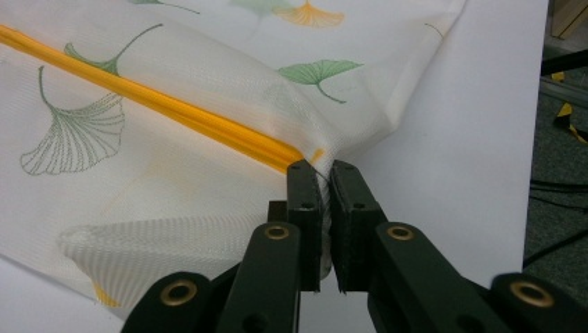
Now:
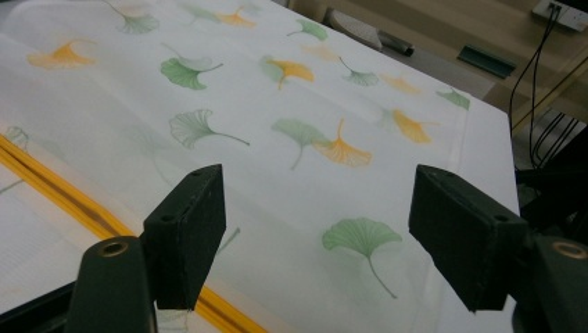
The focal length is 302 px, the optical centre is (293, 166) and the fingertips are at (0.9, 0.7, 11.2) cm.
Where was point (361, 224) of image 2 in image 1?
[318, 65]
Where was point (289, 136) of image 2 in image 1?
[246, 8]
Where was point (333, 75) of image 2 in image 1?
out of view
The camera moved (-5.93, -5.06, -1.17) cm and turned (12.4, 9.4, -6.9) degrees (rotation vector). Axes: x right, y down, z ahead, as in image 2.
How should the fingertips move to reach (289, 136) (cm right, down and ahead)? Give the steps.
Match in image 1: (246, 8)
Lens distortion: small
With the camera's turn undone = (246, 8) rotated by (-12.4, -9.4, 6.9) degrees = (215, 73)
Parallax in x = 215 - 289 = -74 px
Pixels from centre = 215 - 293 = -78 px
Depth = (focal length × move right - pixels from centre × move ahead) / parallax = (302 × (-5.93) - (-78) × (-1.17)) / (-74) = (-1790.86 - 91.26) / (-74) = -1882.12 / (-74) = 25.4 cm
Right of the camera = (x - centre x) × depth / focal length = (289 - 293) × 25.4 / 302 = -0.3 cm
Down from the camera = (y - centre y) × depth / focal length = (136 - 166) × 25.4 / 302 = -2.5 cm
Offset = (right, down, depth) - fingertips = (-0.3, -2.5, 25.4) - (0.9, 0.7, 11.2) = (-1.2, -3.2, 14.2) cm
Between the fingers? no
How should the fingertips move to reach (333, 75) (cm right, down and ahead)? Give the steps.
Match in image 1: out of view, so can't triangulate
Depth ≈ 34.4 cm
Right of the camera = (x - centre x) × depth / focal length = (333 - 293) × 34.4 / 302 = 4.6 cm
Down from the camera = (y - centre y) × depth / focal length = (75 - 166) × 34.4 / 302 = -10.4 cm
Offset = (right, down, depth) - fingertips = (4.6, -10.4, 34.4) - (0.9, 0.7, 11.2) = (3.7, -11.1, 23.2) cm
Between the fingers? no
